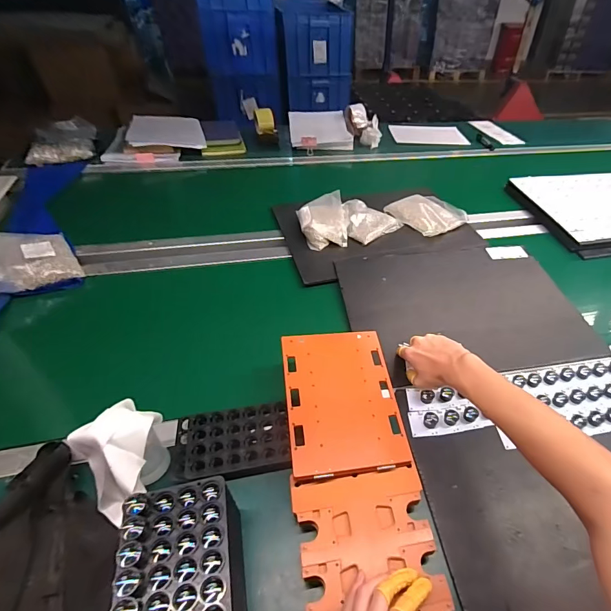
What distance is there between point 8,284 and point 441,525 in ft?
2.861

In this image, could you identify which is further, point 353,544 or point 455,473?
point 455,473

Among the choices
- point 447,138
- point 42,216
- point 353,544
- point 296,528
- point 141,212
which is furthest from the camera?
point 447,138

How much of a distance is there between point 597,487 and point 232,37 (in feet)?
8.257

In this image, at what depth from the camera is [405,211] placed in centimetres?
97.8

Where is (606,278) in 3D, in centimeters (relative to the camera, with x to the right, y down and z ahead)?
(109.5, -9.9, 122.9)

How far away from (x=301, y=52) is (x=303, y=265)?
1841mm

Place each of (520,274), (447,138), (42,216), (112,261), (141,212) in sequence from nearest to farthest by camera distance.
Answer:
(520,274), (112,261), (42,216), (141,212), (447,138)

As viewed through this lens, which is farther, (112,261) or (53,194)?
(53,194)

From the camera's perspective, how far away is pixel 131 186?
1280 mm

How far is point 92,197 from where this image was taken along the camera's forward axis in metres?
1.232

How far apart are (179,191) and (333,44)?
1.500 meters

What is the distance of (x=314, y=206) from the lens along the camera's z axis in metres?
0.965

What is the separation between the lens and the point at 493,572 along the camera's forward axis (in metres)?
0.397

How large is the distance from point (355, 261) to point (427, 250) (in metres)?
0.185

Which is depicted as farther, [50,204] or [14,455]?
[50,204]

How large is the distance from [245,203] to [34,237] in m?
0.628

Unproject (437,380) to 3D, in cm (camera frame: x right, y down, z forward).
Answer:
(19.8, 11.2, 52.0)

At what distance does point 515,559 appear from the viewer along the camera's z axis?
1.324 feet

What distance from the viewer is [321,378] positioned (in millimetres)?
556

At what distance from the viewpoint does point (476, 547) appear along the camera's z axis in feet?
1.382

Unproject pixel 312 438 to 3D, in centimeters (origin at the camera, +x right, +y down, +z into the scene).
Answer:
(1.3, 18.2, 48.7)

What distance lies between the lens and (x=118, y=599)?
324 mm
